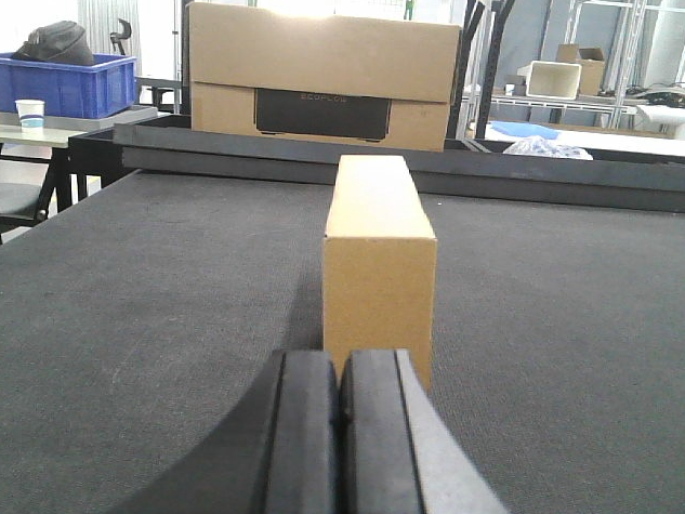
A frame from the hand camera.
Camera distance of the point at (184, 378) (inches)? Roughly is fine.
approximately 16 in
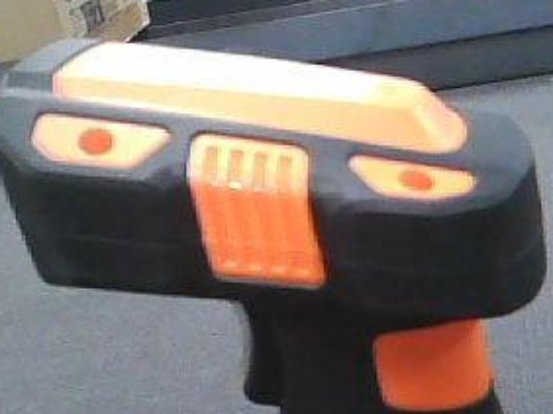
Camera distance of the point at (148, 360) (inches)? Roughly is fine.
approximately 19 in
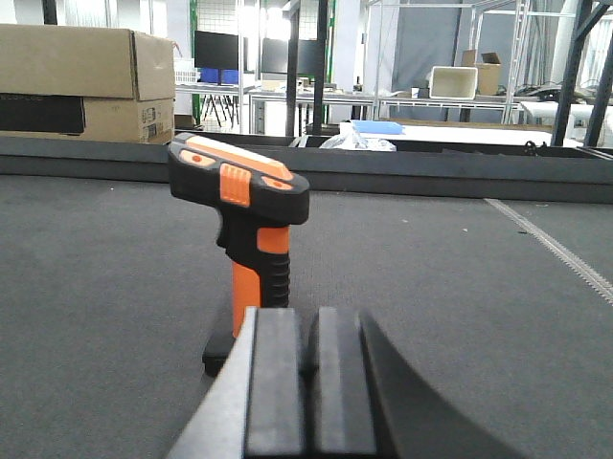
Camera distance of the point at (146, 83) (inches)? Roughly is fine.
approximately 40 in
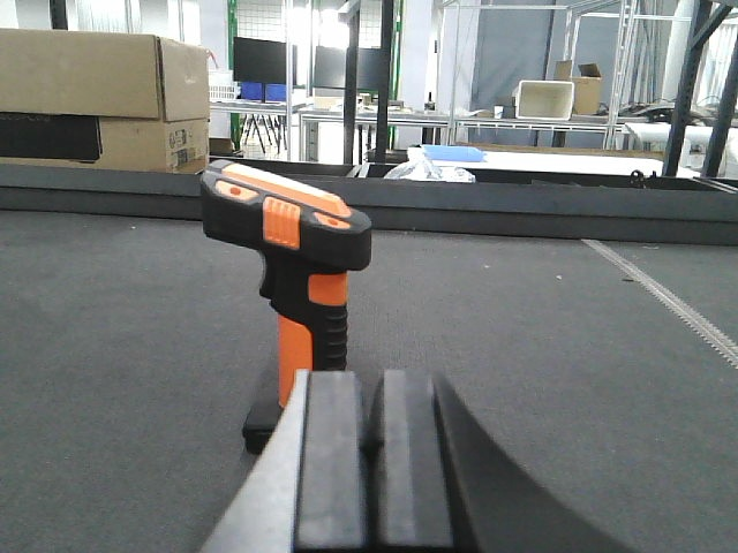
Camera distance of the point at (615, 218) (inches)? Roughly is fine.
approximately 36 in
